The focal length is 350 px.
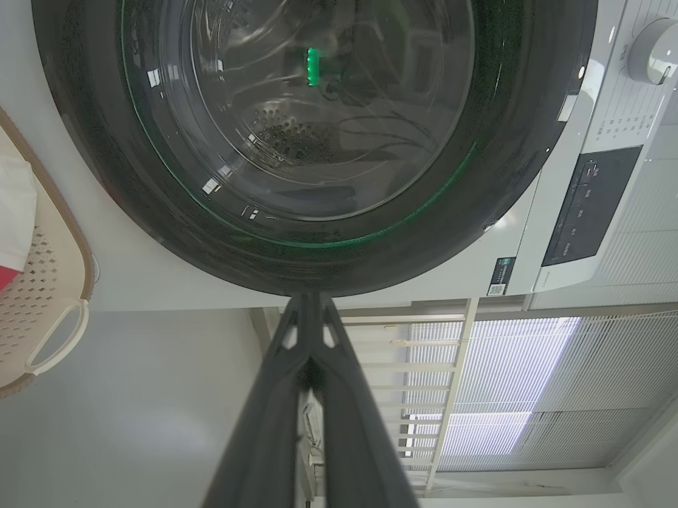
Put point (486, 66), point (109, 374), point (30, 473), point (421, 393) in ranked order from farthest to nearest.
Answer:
1. point (421, 393)
2. point (109, 374)
3. point (30, 473)
4. point (486, 66)

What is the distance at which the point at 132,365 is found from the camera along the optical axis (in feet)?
2.573

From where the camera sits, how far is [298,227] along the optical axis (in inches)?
17.99

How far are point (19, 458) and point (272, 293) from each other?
0.503 metres

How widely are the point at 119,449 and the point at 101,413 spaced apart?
12.4 centimetres

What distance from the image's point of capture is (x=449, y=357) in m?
1.959

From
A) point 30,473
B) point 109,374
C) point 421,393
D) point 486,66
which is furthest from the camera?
point 421,393

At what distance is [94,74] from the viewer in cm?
33.5

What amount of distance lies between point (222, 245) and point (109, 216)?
0.160m

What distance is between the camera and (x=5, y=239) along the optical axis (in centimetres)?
35.8

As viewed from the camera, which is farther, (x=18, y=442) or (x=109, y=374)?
(x=109, y=374)

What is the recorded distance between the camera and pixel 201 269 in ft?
1.407

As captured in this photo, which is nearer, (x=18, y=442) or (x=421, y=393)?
(x=18, y=442)

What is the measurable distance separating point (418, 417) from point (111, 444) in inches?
75.46

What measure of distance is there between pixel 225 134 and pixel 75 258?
27.6cm

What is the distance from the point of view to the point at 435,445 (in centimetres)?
231.0

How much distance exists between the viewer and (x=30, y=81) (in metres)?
0.358

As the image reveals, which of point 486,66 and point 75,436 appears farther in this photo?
point 75,436

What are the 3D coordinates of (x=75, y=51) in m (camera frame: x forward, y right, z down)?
(0.323, -0.266, -0.206)

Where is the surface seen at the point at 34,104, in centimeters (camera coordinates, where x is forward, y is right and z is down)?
(36.9, -35.7, -17.8)

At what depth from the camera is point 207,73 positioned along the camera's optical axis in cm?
37.6

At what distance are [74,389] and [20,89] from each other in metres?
0.528

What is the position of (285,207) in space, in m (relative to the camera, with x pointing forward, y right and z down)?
(0.457, -0.071, -0.062)
